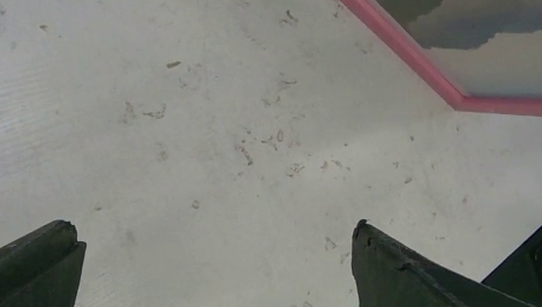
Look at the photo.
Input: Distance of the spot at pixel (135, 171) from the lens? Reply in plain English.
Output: The estimated depth of the spot at pixel (135, 171) from the camera is 0.363 m.
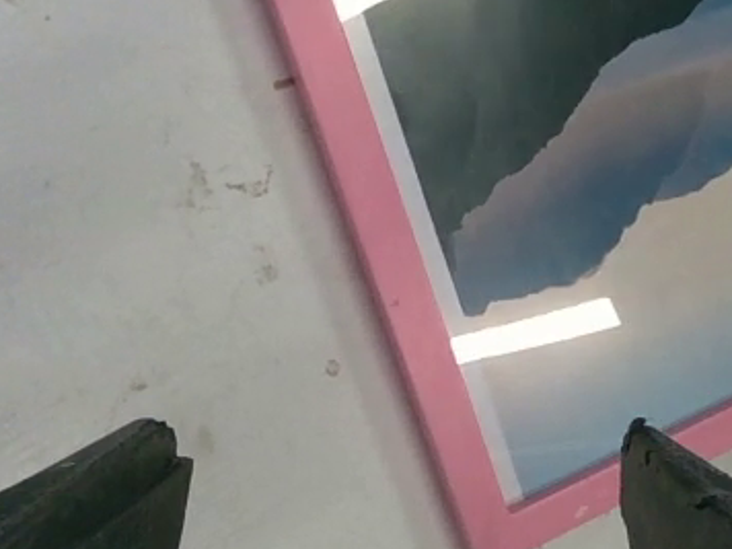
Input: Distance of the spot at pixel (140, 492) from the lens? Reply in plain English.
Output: The estimated depth of the spot at pixel (140, 492) from the camera is 0.128 m.
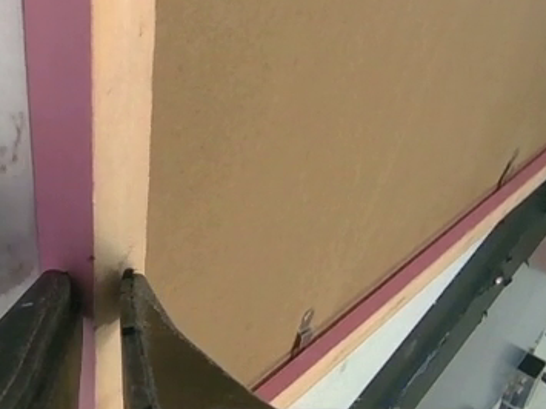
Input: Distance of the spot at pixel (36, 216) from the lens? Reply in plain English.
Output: The estimated depth of the spot at pixel (36, 216) from the camera is 0.141 m.
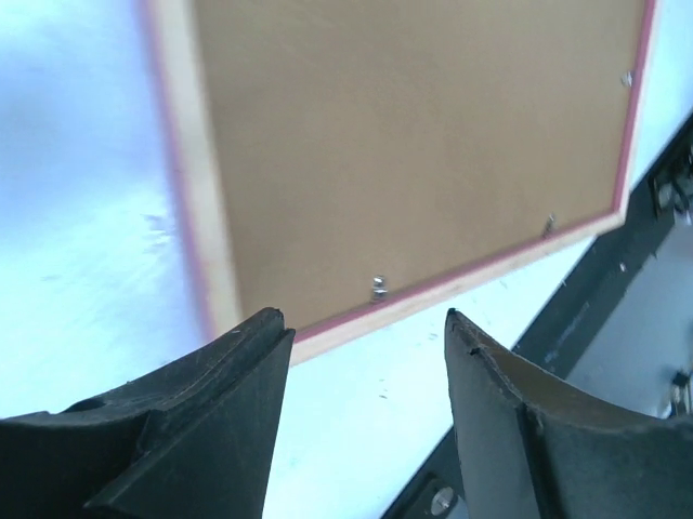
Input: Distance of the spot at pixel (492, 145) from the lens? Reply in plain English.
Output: The estimated depth of the spot at pixel (492, 145) from the camera is 0.347 m.
